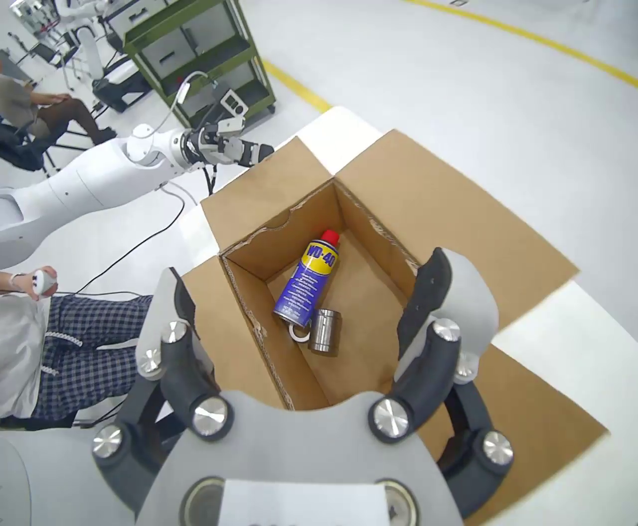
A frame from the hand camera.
depth from camera for the spot at (103, 327)
In m, please. Round it. Return JSON.
Answer: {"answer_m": 0.7}
What's the distance to the spot at (152, 111) from the camera position, in m? Round it. Return JSON.
Answer: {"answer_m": 2.2}
What is the depth value of the spot at (118, 78), in m? Round it. Return JSON.
Answer: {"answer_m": 2.2}
I'd like to know the distance between the spot at (118, 78) and the spot at (166, 76). In m, please. Round it. Return JSON.
Answer: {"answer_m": 1.3}
The spot at (360, 32) closer than 4 m to the lens? Return JSON.
Answer: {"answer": true}
Please tell me whether the spot at (113, 215) or the spot at (166, 76) is farther from the camera. Return JSON.
Answer: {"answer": "spot at (113, 215)"}
How much is the distance from the spot at (360, 32) to the spot at (152, 111), in m? Round it. Return JSON.
Answer: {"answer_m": 2.1}
